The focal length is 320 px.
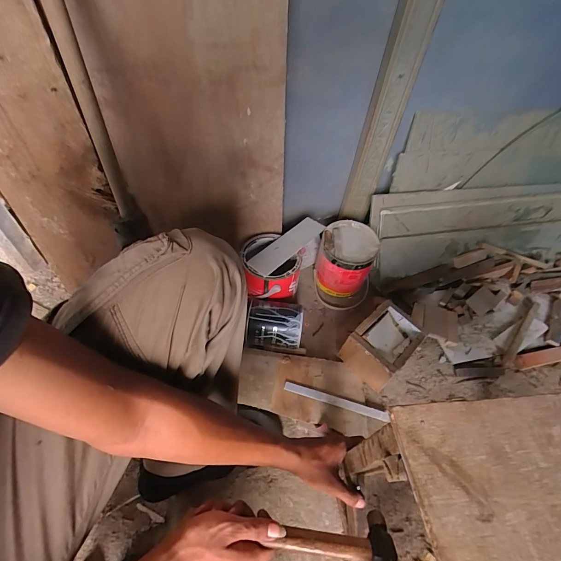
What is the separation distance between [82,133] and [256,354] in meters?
0.558

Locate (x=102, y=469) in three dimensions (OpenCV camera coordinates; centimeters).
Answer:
(-19.1, 20.2, 33.9)

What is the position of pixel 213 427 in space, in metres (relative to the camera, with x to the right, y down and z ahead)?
(-0.075, 0.166, 0.356)

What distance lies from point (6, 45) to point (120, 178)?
0.723 feet

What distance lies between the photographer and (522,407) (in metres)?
0.308

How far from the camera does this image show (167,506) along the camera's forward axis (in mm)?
599

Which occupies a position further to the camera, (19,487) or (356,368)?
(356,368)

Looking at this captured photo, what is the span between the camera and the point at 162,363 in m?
0.344

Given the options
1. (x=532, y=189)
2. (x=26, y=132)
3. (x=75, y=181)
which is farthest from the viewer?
(x=532, y=189)

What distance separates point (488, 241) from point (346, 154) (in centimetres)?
52.0

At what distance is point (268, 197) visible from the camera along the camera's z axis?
76.6cm

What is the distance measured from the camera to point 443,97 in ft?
2.512

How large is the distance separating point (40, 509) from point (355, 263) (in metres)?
0.696

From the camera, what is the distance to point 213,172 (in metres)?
0.699

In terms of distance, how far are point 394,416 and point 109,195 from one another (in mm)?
628

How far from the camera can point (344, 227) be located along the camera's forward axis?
85.5 centimetres

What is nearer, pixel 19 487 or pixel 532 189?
pixel 19 487

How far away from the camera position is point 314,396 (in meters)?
0.704

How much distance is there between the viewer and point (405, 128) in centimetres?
79.0

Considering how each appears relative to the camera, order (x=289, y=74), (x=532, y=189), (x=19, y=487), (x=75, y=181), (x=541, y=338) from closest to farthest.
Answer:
1. (x=19, y=487)
2. (x=75, y=181)
3. (x=289, y=74)
4. (x=541, y=338)
5. (x=532, y=189)

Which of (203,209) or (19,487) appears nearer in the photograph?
(19,487)

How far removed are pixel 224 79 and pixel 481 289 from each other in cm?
85.4

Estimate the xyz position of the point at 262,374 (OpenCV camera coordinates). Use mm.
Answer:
(-42, 216, 724)
